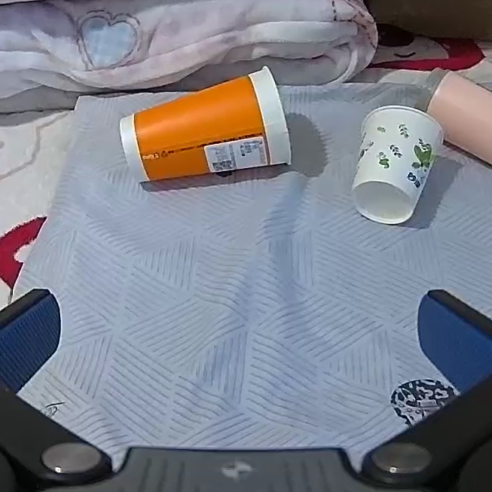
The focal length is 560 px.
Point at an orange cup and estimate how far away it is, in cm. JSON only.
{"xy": [232, 125], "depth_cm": 45.4}
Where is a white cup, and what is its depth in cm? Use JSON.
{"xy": [399, 139], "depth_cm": 43.4}
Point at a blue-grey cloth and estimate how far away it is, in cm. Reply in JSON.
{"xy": [236, 312], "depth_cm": 38.9}
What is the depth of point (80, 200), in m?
0.483
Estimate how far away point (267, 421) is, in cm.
32.7
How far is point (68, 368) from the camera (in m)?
0.363
